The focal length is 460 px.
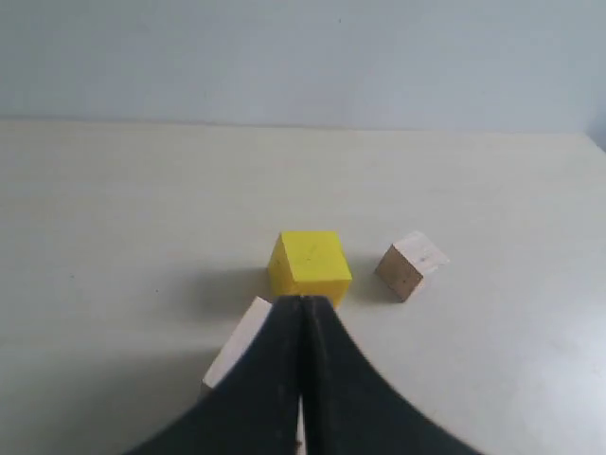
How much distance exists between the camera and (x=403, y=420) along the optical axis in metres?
0.07

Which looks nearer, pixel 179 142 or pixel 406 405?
pixel 406 405

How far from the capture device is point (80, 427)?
350mm

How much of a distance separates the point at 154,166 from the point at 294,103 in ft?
0.71

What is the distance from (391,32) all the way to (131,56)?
32.9 cm

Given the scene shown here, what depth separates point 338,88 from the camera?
666 millimetres

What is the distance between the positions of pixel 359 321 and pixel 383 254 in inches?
4.18

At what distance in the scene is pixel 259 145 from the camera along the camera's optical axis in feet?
2.12

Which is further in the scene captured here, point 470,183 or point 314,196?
point 470,183

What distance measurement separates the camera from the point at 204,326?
43.3 centimetres

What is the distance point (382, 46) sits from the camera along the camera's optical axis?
63.1 cm

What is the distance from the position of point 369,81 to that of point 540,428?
0.47 metres

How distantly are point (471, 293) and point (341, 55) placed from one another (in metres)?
0.34

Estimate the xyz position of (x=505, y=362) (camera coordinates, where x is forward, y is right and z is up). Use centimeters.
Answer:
(49.8, 21.6, -16.5)

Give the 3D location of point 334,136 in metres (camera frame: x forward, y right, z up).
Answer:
(0.711, 0.051, 0.105)

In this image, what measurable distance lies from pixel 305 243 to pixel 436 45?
38.2 cm

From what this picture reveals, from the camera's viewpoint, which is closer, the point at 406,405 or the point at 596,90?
the point at 406,405

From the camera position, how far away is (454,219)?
25.46 inches

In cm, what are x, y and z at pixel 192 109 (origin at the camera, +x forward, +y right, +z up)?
(61.8, -14.3, 12.7)

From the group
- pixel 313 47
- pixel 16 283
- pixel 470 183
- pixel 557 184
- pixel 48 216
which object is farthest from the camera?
pixel 557 184

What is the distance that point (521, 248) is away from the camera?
2.104ft

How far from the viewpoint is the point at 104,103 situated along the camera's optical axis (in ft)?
1.88

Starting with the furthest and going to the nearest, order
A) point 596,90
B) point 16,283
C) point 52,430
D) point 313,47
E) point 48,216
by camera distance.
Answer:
point 596,90, point 313,47, point 48,216, point 16,283, point 52,430
